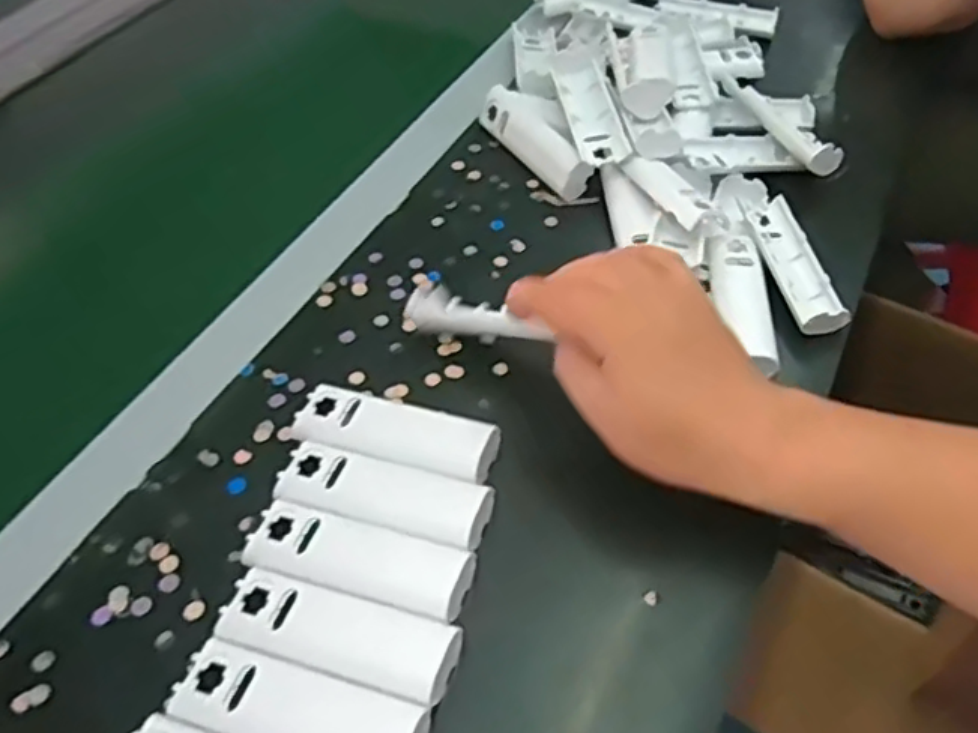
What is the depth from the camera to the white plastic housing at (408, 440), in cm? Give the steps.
Edge pixels: (299, 410), (496, 458)
True span across the view ≈ 10.4 cm
Apparent span = sqrt((496 - 299)^2 + (458 - 410)^2) = 203 px
Focal length ≈ 840 px
Distance from the camera = focal length * true span / apparent span = 840 * 10.4 / 203 = 43.0 cm
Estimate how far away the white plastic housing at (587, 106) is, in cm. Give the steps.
Edge pixels: (568, 49), (609, 164)
True span across the view ≈ 8.5 cm
Apparent span = sqrt((609 - 568)^2 + (164 - 49)^2) = 122 px
Distance from the camera = focal length * true span / apparent span = 840 * 8.5 / 122 = 58.5 cm
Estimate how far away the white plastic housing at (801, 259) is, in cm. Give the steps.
Edge pixels: (758, 205), (832, 333)
True span across the view ≈ 9.2 cm
Apparent span = sqrt((832 - 758)^2 + (333 - 205)^2) = 148 px
Distance from the camera = focal length * true span / apparent span = 840 * 9.2 / 148 = 52.2 cm
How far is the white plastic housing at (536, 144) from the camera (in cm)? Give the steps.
Edge pixels: (490, 89), (588, 181)
True span across the view ≈ 9.4 cm
Apparent span = sqrt((588 - 490)^2 + (181 - 89)^2) = 134 px
Distance from the camera = focal length * true span / apparent span = 840 * 9.4 / 134 = 58.9 cm
